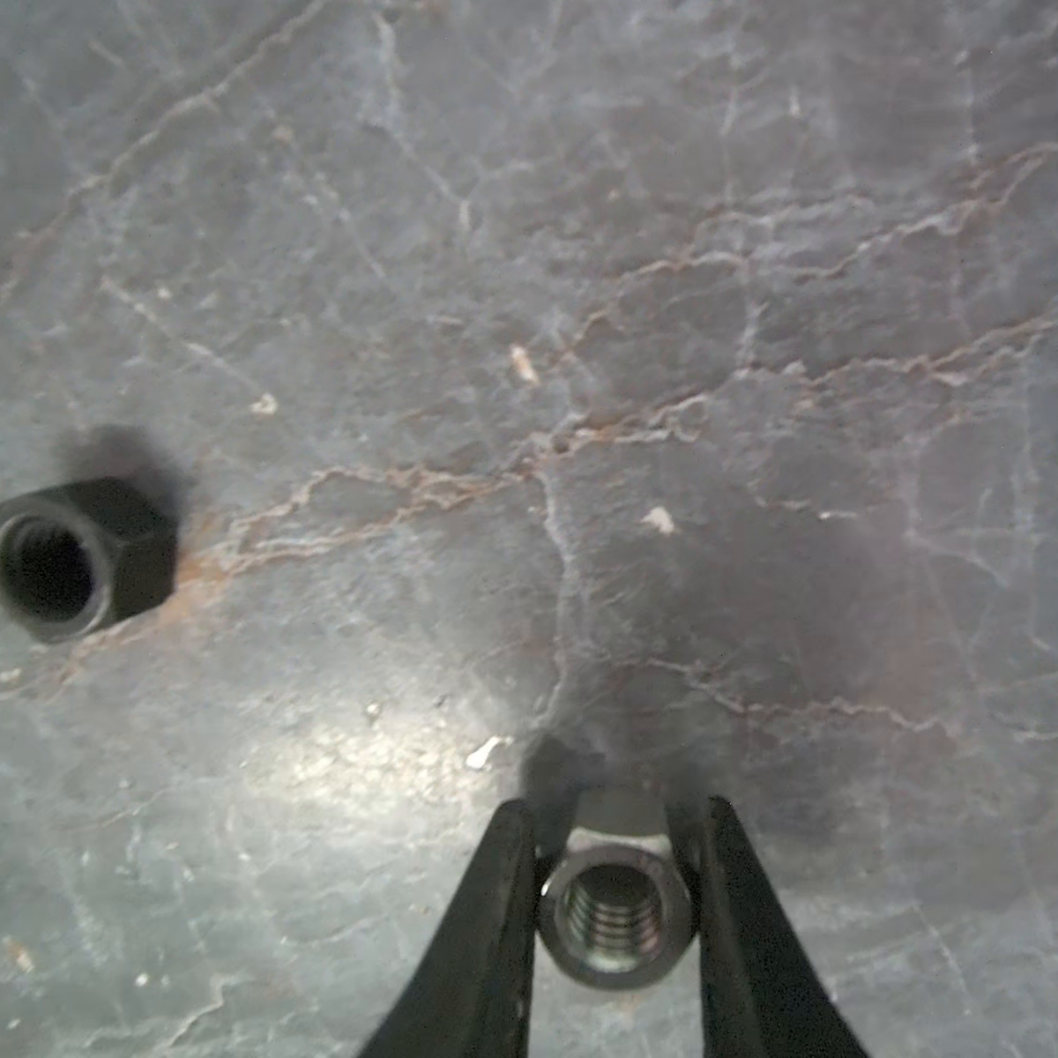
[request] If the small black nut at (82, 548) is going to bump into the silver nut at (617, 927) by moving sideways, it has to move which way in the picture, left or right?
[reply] right
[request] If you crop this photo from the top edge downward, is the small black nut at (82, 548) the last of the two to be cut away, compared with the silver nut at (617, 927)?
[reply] no
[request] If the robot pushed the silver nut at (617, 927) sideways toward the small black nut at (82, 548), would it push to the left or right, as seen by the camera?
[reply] left
